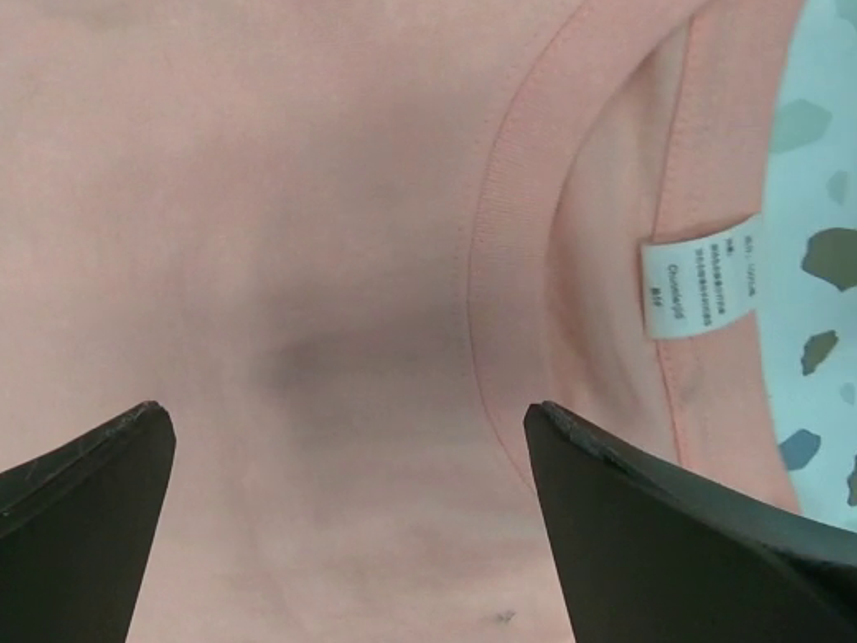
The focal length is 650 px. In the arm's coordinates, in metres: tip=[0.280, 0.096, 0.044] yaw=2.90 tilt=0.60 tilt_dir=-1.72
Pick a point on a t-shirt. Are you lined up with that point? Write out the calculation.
T-shirt: pixel (327, 193)
Spot straight below the gripper: (355, 367)
Error right in the picture: about -0.007 m
Error up in the picture: about 0.049 m
Picture right, in the arm's axes = (cos(yaw), sin(yaw)) = (cos(2.90), sin(2.90)) = (-0.971, 0.239)
Picture up, in the arm's axes = (-sin(yaw), cos(yaw)) = (-0.239, -0.971)
Move = error right * picture right + error up * picture up = -0.007 * (-0.971, 0.239) + 0.049 * (-0.239, -0.971) = (-0.005, -0.049) m
New position = tip + move = (0.280, 0.096) + (-0.005, -0.049) = (0.275, 0.047) m
Length of the move = sqrt((-0.005)^2 + (-0.049)^2) = 0.049 m
Lined up (within 0.02 m)? 0.049 >= 0.02, so no
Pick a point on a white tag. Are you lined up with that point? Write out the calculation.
White tag: pixel (699, 281)
Spot straight below the gripper: (355, 367)
Error right in the picture: about 0.092 m
Error up in the picture: about 0.027 m
Picture right, in the arm's axes = (cos(yaw), sin(yaw)) = (cos(2.90), sin(2.90)) = (-0.971, 0.239)
Picture up, in the arm's axes = (-sin(yaw), cos(yaw)) = (-0.239, -0.971)
Move = error right * picture right + error up * picture up = 0.092 * (-0.971, 0.239) + 0.027 * (-0.239, -0.971) = (-0.096, -0.004) m
New position = tip + move = (0.280, 0.096) + (-0.096, -0.004) = (0.184, 0.092) m
Length of the move = sqrt((-0.096)^2 + (-0.004)^2) = 0.096 m
Lined up (within 0.02 m)? 0.096 >= 0.02, so no
